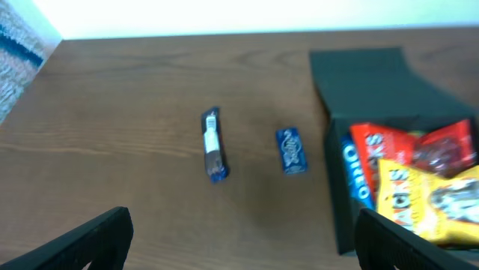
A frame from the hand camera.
Plotting raw top-origin pixel (x, y) centers on a standard y-up chart, which point sits nearer the chart's bottom, the yellow packet seen at (429,202) or the red packet seen at (383,142)?
A: the red packet
B: the yellow packet
A: the red packet
If the yellow packet seen at (429,202) were pushed directly toward the centre of the photo, which way would it move in the image, left or right?
A: right
B: left
B: left
Panning which way, right or left, would be a mistake if you want the red packet seen at (383,142) centred in the shot?
A: left
B: right
A: left
